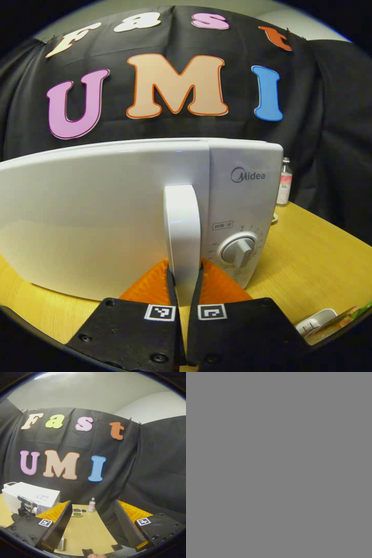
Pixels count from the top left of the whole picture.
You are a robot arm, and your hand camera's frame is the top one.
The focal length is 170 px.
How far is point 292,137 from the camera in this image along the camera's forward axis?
554 mm

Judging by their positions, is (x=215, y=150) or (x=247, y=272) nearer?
(x=215, y=150)

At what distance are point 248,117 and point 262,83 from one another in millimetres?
189

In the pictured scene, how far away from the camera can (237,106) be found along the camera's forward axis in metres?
0.496

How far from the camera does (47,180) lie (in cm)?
9.6

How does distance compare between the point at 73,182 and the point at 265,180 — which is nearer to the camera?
the point at 73,182

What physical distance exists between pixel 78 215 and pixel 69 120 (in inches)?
21.71

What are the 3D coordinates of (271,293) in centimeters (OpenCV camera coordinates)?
(13.4, 19.1, 18.0)

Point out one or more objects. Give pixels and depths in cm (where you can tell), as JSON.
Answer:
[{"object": "white food tray", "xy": [327, 315]}, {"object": "small bottle", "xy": [285, 180], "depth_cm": 45.9}, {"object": "white microwave oven", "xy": [88, 206], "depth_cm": 10.8}, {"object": "yellow wooden table", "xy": [322, 258]}]

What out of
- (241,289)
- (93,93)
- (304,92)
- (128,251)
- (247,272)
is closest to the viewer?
(241,289)

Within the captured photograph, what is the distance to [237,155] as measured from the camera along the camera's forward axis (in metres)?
0.115

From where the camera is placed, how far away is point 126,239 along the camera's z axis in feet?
0.399

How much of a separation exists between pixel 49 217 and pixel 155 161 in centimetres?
11.0

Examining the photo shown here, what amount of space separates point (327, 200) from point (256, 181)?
0.850 m

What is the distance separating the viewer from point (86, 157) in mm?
98

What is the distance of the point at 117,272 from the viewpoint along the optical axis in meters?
0.133

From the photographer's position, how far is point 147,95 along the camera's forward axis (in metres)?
0.447

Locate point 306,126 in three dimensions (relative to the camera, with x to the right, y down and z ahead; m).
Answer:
(0.544, -0.310, 0.560)
